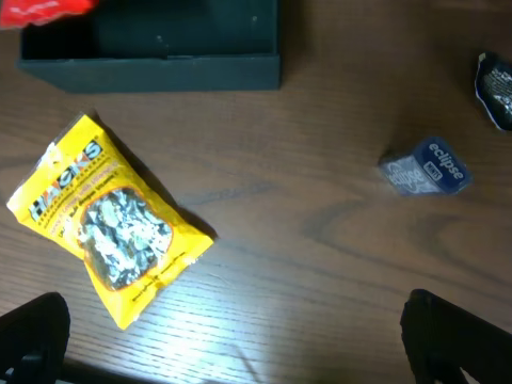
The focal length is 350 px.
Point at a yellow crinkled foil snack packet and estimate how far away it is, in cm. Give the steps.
Pixel: (82, 202)
Edge pixels: (42, 157), (167, 284)
Size in the image = sqrt((167 - 42)^2 + (284 - 157)^2) = 178 px
Actual size: about 16.5 cm
Depth = focal length * actual size / size in the image = 350 * 16.5 / 178 = 32.4 cm
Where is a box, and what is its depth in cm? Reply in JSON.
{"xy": [144, 46], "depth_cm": 32.5}
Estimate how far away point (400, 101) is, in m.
0.301
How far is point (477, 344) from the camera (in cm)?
6.7
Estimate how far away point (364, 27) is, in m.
0.306
